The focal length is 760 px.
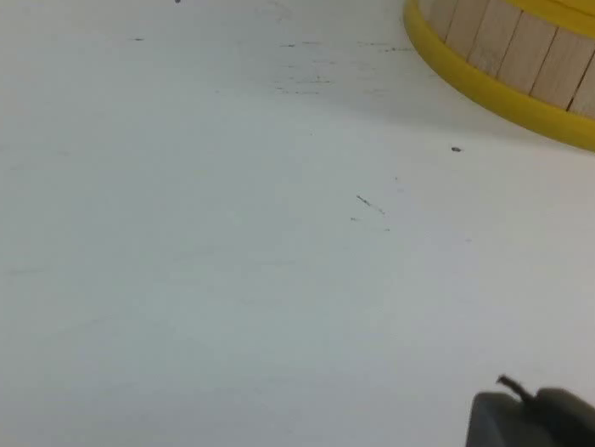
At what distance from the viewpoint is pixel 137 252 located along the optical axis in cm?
28.3

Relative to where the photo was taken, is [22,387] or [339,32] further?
[339,32]

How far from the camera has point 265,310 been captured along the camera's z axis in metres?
0.272

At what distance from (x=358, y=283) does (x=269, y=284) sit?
0.034 meters

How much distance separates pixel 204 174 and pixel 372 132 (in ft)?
0.281

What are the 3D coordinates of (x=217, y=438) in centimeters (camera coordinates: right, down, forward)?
(-2.4, 6.6, 23.1)

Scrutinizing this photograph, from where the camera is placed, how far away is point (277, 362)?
25.6 centimetres

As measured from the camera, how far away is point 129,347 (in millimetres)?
250

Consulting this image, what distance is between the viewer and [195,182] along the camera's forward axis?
1.045 ft

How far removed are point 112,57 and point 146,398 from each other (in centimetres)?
20.4

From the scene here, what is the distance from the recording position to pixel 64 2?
41.4 cm

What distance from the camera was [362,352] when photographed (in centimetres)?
26.4

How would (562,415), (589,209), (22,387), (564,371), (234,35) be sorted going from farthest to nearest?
(234,35), (589,209), (564,371), (22,387), (562,415)

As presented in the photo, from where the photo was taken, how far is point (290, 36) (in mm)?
417

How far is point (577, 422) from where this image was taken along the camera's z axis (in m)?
0.106

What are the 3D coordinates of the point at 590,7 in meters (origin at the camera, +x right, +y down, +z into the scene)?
(0.121, -0.090, 0.339)

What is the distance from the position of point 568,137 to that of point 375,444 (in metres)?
0.202

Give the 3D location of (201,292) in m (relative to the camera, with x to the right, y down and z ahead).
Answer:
(-0.034, 0.025, 0.274)

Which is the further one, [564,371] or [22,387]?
[564,371]

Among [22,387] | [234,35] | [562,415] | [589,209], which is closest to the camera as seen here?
[562,415]

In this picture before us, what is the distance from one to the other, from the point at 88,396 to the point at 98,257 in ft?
0.202

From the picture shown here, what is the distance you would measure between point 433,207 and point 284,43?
0.138 m

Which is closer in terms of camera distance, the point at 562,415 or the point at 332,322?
the point at 562,415
